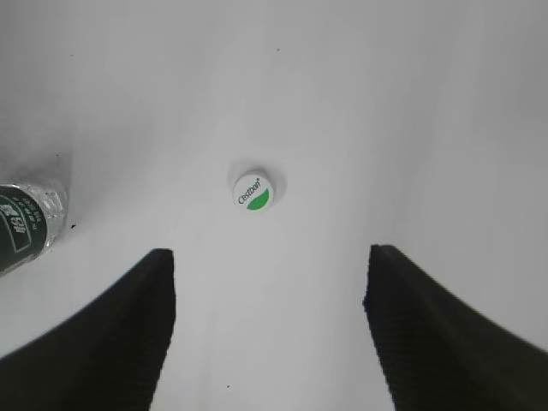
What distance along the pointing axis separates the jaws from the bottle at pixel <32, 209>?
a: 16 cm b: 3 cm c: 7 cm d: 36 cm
a: 16 cm
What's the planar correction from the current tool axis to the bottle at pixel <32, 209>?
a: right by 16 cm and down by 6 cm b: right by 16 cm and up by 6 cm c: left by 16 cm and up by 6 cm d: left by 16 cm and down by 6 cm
d: left by 16 cm and down by 6 cm
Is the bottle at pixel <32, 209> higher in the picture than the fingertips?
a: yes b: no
a: yes
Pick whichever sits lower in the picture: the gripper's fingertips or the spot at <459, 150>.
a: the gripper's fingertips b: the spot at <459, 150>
a: the gripper's fingertips
